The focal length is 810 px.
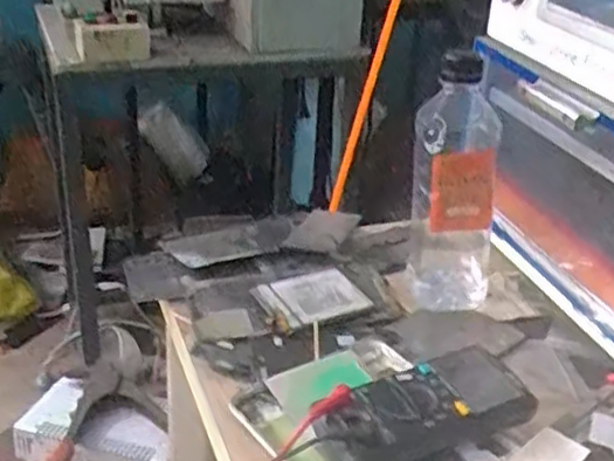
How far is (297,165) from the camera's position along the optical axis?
1.86 meters

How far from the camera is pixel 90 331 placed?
1613 mm

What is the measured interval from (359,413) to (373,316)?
0.15 m

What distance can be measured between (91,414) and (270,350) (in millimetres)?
528

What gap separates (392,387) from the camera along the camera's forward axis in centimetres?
48.3

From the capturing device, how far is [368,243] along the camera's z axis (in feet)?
2.27

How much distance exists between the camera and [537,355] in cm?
58.7

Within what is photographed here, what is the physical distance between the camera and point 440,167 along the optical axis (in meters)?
0.58

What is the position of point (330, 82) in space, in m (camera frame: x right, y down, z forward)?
(0.042, -0.263, 1.435)

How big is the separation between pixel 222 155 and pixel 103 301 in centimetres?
55.0

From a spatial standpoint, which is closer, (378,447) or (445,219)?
(378,447)

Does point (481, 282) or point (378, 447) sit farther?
point (481, 282)

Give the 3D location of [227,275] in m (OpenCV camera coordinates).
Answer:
(-0.063, 0.036, 0.644)

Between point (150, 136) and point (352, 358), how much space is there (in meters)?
1.74

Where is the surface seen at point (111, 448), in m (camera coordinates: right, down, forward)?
(-0.237, 0.265, 0.989)

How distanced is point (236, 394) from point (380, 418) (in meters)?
0.10

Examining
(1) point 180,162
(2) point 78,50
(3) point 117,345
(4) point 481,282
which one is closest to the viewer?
(4) point 481,282

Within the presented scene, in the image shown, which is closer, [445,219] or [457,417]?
[457,417]

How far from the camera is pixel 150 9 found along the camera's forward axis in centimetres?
120.5

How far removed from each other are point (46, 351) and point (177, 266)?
3.622 ft

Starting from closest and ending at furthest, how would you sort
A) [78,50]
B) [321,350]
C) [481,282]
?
[321,350]
[481,282]
[78,50]

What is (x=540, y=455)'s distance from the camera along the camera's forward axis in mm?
457

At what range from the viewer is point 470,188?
0.60m
